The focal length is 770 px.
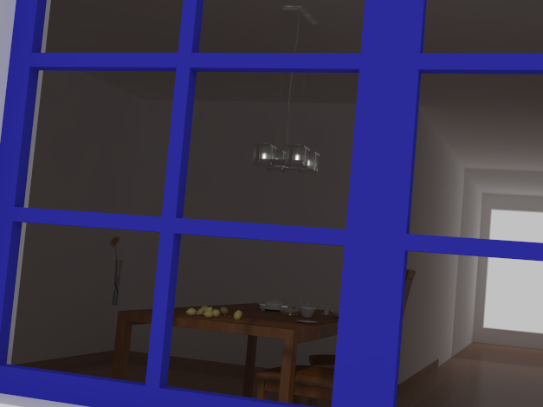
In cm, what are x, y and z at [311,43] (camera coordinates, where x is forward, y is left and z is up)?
(510, -27, 106)

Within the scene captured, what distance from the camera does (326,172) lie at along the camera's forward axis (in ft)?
22.4

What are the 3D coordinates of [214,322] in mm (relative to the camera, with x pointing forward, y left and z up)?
(3585, 264, -553)

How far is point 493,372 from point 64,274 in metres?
4.88

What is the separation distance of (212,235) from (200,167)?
577cm

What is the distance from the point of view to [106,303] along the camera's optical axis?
23.4 feet

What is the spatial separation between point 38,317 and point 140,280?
1.29m

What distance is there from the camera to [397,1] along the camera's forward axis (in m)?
1.44

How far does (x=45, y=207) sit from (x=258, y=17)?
2.58 m

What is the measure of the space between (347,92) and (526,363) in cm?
535

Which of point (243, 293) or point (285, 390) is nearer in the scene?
point (285, 390)

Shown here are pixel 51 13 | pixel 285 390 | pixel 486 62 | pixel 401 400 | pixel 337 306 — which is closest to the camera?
pixel 486 62

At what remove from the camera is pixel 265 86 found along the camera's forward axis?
6.46 m

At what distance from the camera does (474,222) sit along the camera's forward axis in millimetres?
11678

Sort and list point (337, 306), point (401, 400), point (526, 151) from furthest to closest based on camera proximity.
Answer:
point (526, 151)
point (337, 306)
point (401, 400)

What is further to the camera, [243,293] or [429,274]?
[429,274]

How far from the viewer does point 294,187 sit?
6.91m

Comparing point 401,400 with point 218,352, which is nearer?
point 401,400

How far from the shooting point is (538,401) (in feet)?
21.9

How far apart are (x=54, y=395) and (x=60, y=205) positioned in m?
4.98

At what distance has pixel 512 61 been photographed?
1354 millimetres

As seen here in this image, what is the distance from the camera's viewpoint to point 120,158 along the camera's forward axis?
7.22m

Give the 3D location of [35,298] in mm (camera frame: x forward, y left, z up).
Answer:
(6165, 1851, -746)
